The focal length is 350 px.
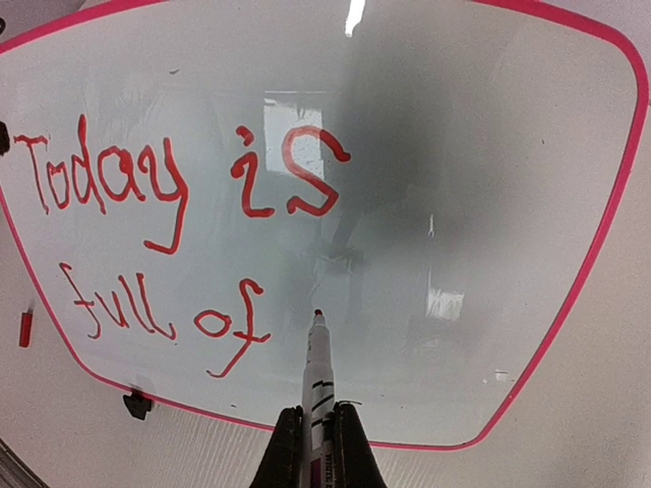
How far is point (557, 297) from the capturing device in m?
0.144

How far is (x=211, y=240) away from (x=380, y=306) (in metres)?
0.086

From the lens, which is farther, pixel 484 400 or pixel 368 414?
pixel 368 414

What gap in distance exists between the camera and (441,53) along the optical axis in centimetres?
10.2

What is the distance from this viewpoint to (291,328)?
7.16 inches

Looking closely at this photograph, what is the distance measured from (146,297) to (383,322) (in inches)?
5.38

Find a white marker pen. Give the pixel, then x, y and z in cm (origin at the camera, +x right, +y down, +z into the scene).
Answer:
[317,376], at (0.0, 4.2, 10.5)

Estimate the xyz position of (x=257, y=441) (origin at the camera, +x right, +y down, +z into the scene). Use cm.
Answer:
(-5.2, 16.7, 26.2)

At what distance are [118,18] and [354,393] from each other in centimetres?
23.6

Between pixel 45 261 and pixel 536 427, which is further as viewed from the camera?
pixel 536 427

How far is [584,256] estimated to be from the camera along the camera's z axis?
0.427 ft

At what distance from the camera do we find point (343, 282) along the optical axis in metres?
0.159

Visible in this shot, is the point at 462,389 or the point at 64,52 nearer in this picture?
the point at 64,52

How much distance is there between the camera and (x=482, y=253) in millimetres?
140

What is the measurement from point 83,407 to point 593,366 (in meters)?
0.505

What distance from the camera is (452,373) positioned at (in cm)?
18.3

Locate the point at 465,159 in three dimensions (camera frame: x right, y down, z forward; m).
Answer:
(0.055, -0.032, 0.120)

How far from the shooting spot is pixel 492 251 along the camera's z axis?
138 millimetres
